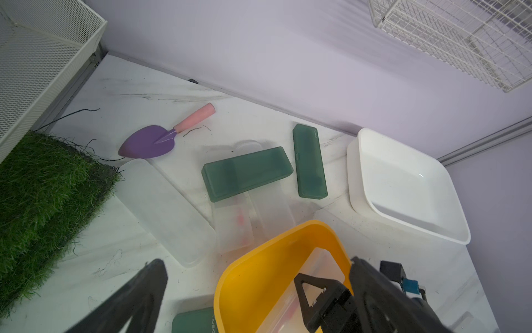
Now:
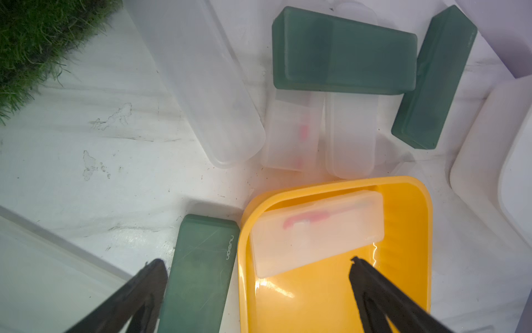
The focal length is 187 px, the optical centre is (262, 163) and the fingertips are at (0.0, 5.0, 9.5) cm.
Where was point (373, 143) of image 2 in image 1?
[288, 209]
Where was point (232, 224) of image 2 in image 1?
[209, 309]
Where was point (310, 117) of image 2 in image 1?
[241, 209]
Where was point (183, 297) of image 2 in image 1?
out of view
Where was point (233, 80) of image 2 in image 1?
[187, 207]
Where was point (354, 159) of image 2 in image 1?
[280, 223]
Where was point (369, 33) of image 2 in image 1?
[254, 157]
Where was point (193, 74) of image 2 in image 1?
[160, 214]
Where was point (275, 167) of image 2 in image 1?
[229, 250]
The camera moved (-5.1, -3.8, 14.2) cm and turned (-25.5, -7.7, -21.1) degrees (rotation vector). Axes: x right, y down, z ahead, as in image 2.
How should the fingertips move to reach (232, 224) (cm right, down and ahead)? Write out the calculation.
Match in image 1: (209, 309)
Lens distortion: small, but non-square pixels can throw off triangulation
Depth ≈ 22.1 cm
Right of the camera ≈ -3.5 cm
Down from the camera ≈ 6.7 cm
From the fingertips = (right, down, depth) - fingertips = (-3.5, 6.7, 22.1) - (0.0, 5.0, 9.5) = (-3.5, 1.7, 12.6) cm
Between the fingers? no
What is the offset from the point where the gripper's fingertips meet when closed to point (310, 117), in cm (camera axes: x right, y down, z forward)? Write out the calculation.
Match in image 1: (241, 209)
Lens distortion: small
Corrected for the turn = (241, 209) rotated by (25.5, 7.7, 21.1) degrees = (266, 120)
Shift in x = 266 - 310 = -44 px
Pixels from centre = 266 - 262 = 4 px
Depth = (focal length × move right - pixels from centre × move ahead) / shift = (187 × (-5.1) - 4 × 14.2) / (-44) = (-953.7 - 56.8) / (-44) = -1010.5 / (-44) = 23.0 cm
Right of the camera ≈ 6.0 cm
Down from the camera ≈ -5.4 cm
From the fingertips = (right, down, depth) - fingertips = (6.0, -5.4, 23.0) - (0.0, 5.0, 9.5) = (6.0, -10.4, 13.5) cm
Between the fingers? no
